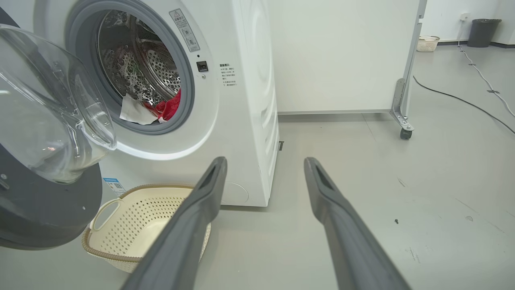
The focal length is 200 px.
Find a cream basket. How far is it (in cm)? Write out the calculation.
Location: (117, 241)
Opposite edges: (102, 258), (156, 184)
Size in the image = √((156 - 102)² + (258 - 184)²) = 92 px
True size ≈ 23.1 cm
Distance from the camera = focal length × true size / size in the image = 200 × 23.1 / 92 = 50.2 cm
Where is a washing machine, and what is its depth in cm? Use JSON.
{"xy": [204, 32], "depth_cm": 36.6}
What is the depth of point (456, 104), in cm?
96.5
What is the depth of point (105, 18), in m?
0.44
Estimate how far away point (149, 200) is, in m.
0.61
